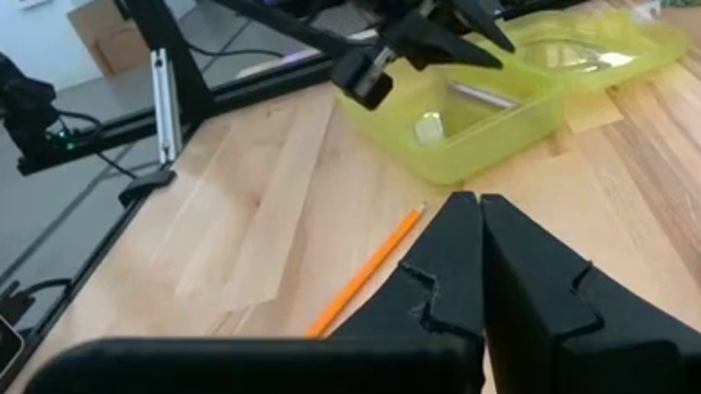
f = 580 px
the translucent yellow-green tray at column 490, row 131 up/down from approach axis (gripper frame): 0.106 m down.
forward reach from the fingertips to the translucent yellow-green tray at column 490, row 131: 0.302 m.
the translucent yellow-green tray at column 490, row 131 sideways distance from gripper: 0.036 m right.
